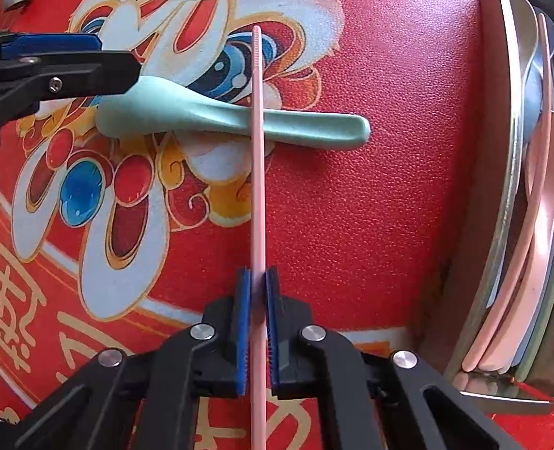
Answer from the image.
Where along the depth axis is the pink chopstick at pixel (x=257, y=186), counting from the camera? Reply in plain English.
The distance between the lens and the pink chopstick at pixel (x=257, y=186) is 0.125 meters.
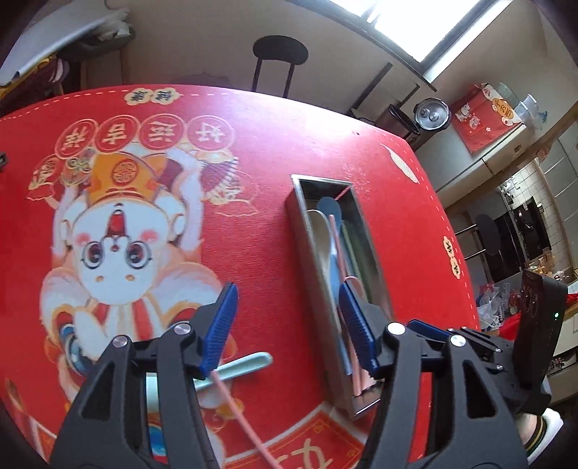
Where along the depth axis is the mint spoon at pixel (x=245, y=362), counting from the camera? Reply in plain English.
The distance between the lens and the mint spoon at pixel (x=245, y=362) is 0.179 meters.
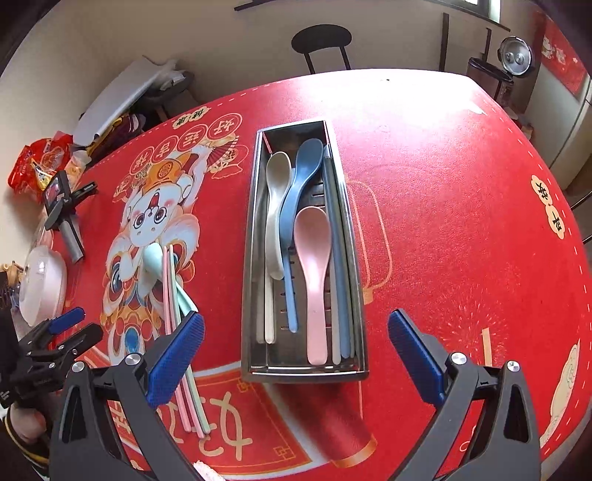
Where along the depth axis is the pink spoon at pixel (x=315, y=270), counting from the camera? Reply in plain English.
The distance between the lens and the pink spoon at pixel (x=315, y=270) is 0.207 meters.
